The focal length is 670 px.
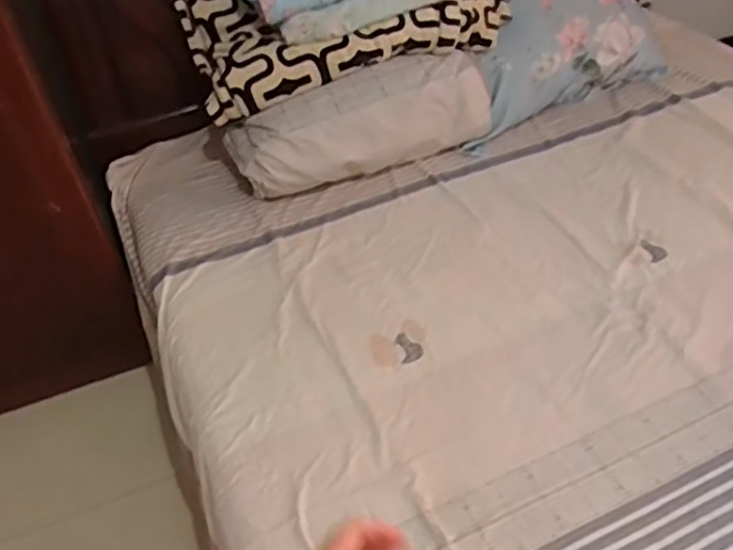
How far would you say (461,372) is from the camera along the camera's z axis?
1229 millimetres

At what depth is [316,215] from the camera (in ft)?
5.12

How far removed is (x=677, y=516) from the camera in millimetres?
1036

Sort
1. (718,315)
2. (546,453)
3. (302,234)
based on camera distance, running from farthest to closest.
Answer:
(302,234) > (718,315) > (546,453)

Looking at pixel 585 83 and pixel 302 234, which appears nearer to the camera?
pixel 302 234

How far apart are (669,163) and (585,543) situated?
0.96 meters

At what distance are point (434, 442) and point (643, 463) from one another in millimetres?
337

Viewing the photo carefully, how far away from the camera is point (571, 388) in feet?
3.89

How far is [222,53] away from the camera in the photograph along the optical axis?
1558 millimetres

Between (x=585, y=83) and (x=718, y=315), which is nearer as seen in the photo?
(x=718, y=315)

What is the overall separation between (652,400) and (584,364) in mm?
126

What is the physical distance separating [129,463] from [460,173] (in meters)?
1.10

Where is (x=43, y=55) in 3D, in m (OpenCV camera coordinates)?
(-0.743, -0.506, 1.531)

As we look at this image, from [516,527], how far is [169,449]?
95.4cm

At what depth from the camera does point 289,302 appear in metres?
1.37

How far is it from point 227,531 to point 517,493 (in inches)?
18.54

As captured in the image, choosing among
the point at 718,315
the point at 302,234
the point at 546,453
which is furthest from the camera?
the point at 302,234

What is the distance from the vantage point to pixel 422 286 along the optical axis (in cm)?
138.8

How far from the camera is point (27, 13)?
1477 millimetres

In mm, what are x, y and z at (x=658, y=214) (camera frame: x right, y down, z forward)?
(636, -132, 1465)

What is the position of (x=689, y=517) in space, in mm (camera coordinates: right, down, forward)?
(495, 372, 1031)

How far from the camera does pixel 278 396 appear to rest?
1229mm

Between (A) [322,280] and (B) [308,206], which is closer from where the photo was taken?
(A) [322,280]
